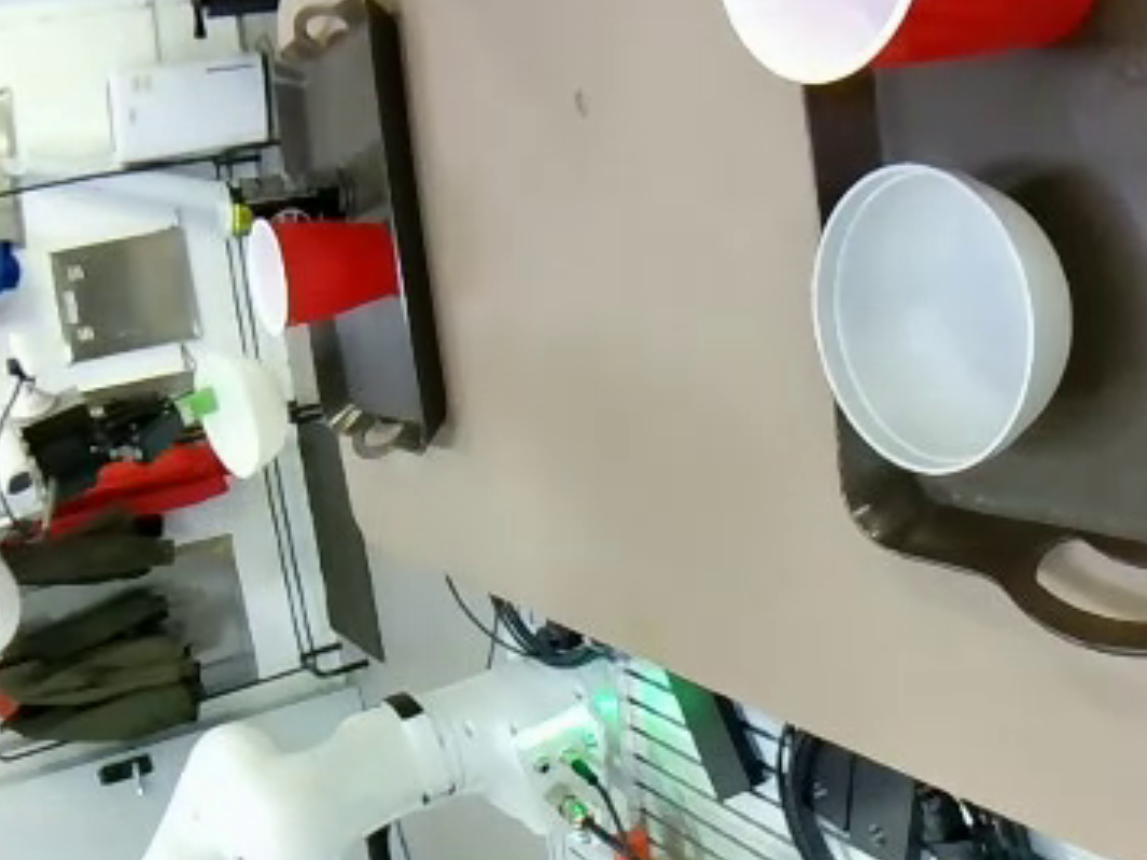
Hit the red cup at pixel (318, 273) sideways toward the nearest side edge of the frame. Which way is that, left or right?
Left
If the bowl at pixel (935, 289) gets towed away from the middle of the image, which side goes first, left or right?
Right
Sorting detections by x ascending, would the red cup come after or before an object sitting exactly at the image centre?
Before
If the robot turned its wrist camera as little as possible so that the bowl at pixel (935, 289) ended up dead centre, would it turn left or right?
Right
